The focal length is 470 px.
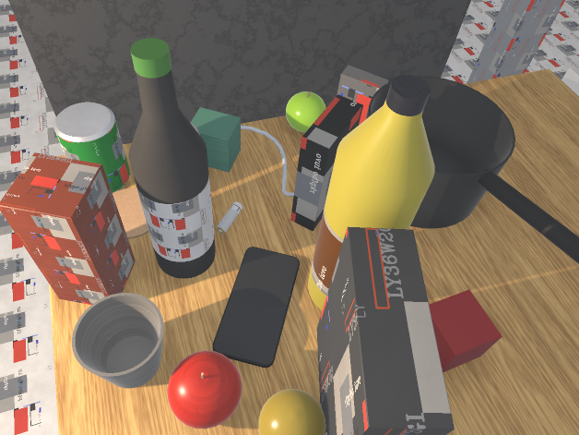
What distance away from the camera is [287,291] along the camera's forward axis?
1.906ft

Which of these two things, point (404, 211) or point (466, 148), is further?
point (466, 148)

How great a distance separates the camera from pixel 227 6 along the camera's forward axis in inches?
36.06

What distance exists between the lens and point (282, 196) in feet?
2.24

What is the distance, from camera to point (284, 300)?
57.3cm

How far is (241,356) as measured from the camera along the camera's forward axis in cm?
52.6

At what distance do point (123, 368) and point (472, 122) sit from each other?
59.1 centimetres

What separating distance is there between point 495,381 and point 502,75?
1648 mm

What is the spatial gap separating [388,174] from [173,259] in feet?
0.95

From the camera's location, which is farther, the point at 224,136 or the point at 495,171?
the point at 224,136

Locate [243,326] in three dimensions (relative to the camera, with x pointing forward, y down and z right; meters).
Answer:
(0.549, 0.128, -0.054)

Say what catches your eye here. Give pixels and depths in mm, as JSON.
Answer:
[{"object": "phone", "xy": [257, 308], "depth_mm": 564}, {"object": "can", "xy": [93, 139], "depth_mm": 577}, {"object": "bottle", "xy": [171, 169], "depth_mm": 438}]

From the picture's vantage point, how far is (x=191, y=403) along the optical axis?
1.446 ft

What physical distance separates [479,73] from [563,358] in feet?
5.30

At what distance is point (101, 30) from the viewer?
0.87 meters

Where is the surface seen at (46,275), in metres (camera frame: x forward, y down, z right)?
(0.514, 0.064, -0.267)

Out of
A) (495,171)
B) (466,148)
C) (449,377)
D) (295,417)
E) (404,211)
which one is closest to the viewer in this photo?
(404,211)

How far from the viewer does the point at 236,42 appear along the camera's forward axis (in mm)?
986
